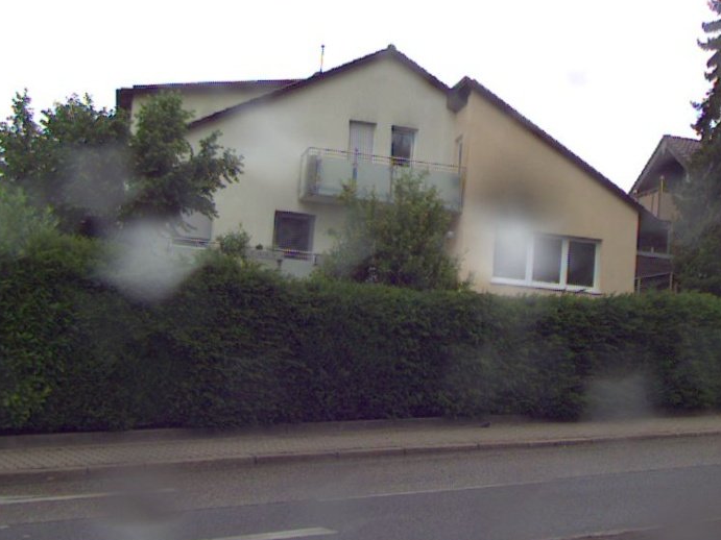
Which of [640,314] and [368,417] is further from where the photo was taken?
[640,314]

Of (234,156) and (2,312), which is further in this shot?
(234,156)

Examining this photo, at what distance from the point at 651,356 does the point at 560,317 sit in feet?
8.01

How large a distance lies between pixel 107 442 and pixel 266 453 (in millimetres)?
2158

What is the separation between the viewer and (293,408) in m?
15.7

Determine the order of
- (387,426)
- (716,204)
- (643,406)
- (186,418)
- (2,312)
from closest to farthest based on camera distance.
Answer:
(2,312) < (186,418) < (387,426) < (643,406) < (716,204)

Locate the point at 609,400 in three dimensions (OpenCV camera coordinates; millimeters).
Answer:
(4684, 2370, 19321)

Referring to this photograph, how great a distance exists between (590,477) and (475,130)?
19222mm

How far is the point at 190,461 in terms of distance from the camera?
41.2 feet

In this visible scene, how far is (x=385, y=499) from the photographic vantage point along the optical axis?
16.6 m

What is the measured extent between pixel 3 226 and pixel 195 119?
1545 centimetres

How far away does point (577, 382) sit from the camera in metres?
18.7

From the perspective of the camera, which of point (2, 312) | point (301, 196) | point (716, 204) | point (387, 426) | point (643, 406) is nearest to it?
point (2, 312)

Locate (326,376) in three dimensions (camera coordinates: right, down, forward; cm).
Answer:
(-53, 160, 1590)

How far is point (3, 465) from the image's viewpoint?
11.6 metres

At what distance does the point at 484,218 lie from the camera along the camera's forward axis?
94.7 feet

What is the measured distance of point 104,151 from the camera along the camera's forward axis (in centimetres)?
2401

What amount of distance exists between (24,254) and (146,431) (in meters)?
2.88

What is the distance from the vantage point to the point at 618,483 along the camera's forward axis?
10.4m

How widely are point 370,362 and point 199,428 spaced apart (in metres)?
3.00

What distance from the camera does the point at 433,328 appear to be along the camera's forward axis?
1709 cm

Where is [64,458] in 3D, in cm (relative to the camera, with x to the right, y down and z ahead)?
(-355, 217, 1215)

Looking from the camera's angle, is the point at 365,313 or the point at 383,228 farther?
the point at 383,228
